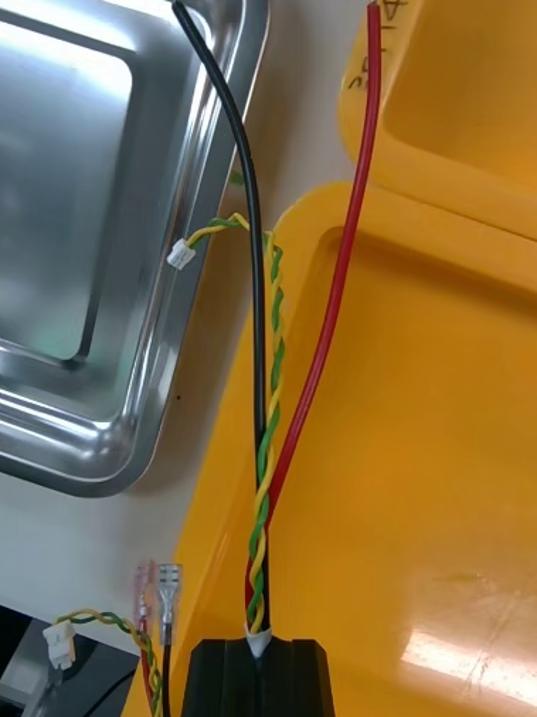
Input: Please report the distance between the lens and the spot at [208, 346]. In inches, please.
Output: 11.0 inches
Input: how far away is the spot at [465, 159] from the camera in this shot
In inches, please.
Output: 9.6 inches
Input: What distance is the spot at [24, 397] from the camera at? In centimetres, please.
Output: 29.7 centimetres
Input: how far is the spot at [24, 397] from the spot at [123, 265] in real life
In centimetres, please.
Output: 9.3 centimetres
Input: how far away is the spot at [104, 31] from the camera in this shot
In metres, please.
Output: 0.248 metres
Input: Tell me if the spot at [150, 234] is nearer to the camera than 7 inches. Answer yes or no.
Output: no
